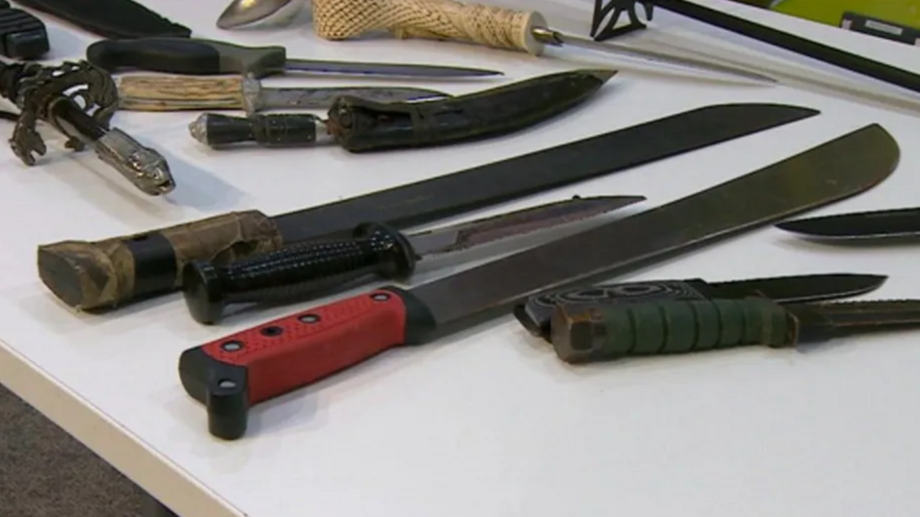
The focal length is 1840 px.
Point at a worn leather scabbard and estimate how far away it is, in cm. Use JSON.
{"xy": [459, 114], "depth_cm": 140.8}
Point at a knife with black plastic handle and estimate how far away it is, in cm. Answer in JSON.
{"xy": [366, 255], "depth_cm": 116.1}
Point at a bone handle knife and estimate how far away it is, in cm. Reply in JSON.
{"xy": [243, 93], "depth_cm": 142.8}
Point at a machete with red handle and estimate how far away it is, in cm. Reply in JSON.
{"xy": [515, 279], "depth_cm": 116.7}
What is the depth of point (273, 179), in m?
1.324
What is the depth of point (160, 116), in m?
1.424
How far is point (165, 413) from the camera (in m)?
1.045
